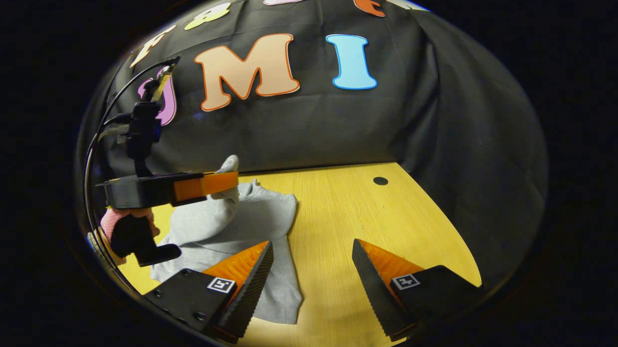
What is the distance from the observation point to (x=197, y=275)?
0.196 ft

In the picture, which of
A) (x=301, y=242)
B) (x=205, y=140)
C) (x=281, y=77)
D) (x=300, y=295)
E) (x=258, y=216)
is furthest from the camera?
(x=205, y=140)

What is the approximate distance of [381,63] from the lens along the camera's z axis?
437mm

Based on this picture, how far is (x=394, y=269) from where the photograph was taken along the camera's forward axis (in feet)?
0.260

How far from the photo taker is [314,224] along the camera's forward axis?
14.54 inches

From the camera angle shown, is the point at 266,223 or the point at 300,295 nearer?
the point at 300,295

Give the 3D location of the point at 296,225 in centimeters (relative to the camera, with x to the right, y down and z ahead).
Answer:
(-3.1, 14.5, 37.3)

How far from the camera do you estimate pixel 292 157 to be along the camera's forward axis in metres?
0.592

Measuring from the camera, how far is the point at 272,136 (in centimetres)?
55.2

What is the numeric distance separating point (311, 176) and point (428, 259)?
47.1 centimetres

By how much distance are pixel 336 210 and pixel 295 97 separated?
433mm

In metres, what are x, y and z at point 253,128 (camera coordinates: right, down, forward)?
(-0.199, -0.186, 0.530)

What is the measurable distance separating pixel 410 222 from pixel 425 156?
0.500 m

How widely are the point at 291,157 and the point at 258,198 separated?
0.728ft

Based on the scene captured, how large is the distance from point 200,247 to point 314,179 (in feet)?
1.429

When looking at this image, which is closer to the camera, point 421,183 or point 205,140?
point 205,140

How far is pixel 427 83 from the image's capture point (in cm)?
47.0

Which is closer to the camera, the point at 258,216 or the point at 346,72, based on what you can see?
the point at 258,216

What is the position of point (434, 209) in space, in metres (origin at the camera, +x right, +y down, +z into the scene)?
(0.366, 0.115, 0.347)

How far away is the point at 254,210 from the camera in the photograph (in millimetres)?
406

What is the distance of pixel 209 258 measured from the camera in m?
0.269

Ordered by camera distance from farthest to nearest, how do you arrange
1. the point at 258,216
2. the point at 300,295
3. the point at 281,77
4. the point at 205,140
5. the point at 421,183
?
the point at 421,183, the point at 205,140, the point at 281,77, the point at 258,216, the point at 300,295

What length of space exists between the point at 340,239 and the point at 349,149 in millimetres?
384
